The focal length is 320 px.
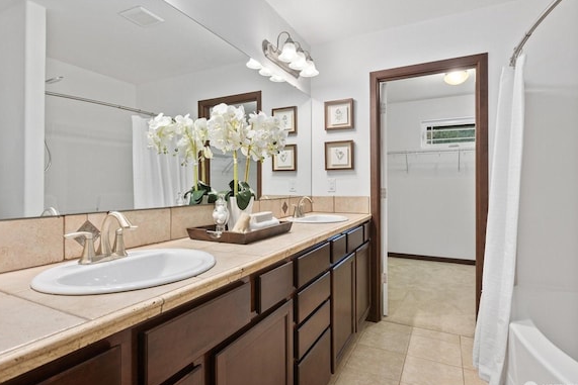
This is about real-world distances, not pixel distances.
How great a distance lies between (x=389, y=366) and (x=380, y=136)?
5.52 feet

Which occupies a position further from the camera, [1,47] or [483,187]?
[483,187]

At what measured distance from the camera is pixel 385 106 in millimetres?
2774

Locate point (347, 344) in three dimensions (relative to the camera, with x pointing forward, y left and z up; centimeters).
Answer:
(195, -35, -92)

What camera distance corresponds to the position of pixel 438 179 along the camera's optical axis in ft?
14.2

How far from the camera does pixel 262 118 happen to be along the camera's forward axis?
161cm

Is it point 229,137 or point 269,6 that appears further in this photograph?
point 269,6

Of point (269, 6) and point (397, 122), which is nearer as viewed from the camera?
point (269, 6)

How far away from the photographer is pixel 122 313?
567mm

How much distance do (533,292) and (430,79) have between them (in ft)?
8.60

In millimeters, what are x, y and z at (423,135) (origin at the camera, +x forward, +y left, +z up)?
(4433, -1835, 776)

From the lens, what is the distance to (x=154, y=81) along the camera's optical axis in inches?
52.9

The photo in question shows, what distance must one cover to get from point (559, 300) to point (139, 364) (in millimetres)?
1907

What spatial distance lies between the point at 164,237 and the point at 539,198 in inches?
70.7

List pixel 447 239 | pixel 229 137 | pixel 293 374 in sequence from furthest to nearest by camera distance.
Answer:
pixel 447 239
pixel 229 137
pixel 293 374

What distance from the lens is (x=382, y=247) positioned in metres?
2.70

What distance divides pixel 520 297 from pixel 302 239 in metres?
1.14

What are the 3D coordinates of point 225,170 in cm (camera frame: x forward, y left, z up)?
(169, 34, 12)

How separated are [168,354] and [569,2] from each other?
2.74 meters

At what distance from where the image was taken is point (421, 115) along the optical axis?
14.5 ft

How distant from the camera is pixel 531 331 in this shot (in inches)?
57.4

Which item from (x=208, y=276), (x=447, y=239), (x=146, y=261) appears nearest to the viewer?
(x=208, y=276)

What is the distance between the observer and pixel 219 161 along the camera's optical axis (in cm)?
166
